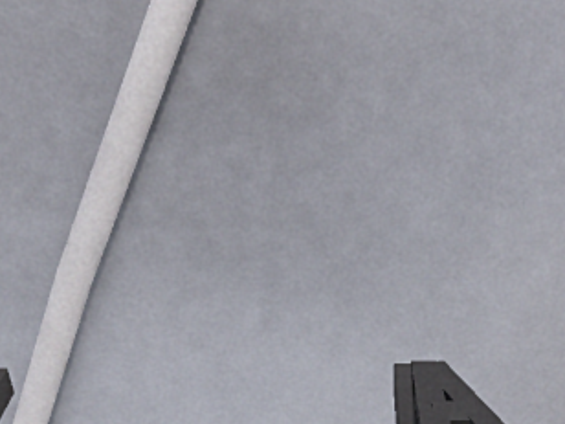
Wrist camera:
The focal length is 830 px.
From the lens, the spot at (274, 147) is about 5.2 inches away.
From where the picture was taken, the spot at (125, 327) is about 5.8 inches away.
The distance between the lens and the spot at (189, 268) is 5.5 inches.
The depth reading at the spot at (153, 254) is 5.5 inches.
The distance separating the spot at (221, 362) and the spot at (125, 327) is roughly 0.7 inches.
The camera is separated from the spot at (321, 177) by 5.2 inches.
